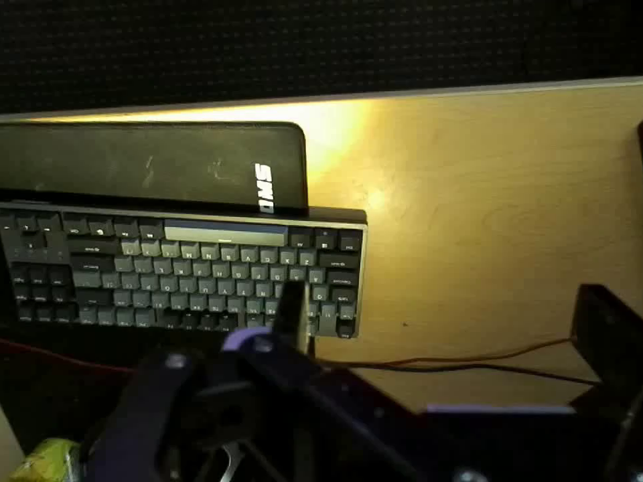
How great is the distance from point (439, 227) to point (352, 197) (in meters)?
0.095

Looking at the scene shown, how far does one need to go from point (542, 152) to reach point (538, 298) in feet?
0.557

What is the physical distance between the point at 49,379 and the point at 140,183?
0.994 feet

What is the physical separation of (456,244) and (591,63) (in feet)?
3.177

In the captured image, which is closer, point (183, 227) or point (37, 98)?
point (183, 227)

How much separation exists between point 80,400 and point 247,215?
1.158ft

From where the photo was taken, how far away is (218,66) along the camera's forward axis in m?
1.226

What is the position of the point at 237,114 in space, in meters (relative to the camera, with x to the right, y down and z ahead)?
(-0.075, -0.115, 0.450)

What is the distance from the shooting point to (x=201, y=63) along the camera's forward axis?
1.222 metres

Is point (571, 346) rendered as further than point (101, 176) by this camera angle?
Yes

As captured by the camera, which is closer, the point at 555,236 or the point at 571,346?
the point at 555,236

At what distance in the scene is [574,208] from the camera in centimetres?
47.6

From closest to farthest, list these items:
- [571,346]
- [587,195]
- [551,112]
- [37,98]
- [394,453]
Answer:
1. [394,453]
2. [551,112]
3. [587,195]
4. [571,346]
5. [37,98]

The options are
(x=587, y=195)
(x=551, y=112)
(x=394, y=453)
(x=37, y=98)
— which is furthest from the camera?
(x=37, y=98)

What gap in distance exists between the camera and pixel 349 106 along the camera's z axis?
17.39 inches

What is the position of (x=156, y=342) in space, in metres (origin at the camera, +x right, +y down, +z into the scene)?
(-0.189, 0.117, 0.580)

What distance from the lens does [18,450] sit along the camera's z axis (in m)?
0.689

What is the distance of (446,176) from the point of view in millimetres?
468

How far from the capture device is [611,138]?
0.442 meters

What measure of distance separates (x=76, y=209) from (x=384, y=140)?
298 millimetres

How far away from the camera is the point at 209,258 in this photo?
1.605 ft

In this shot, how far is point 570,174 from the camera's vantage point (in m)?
0.460

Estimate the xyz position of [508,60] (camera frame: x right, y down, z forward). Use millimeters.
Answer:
(466, -450, 1200)
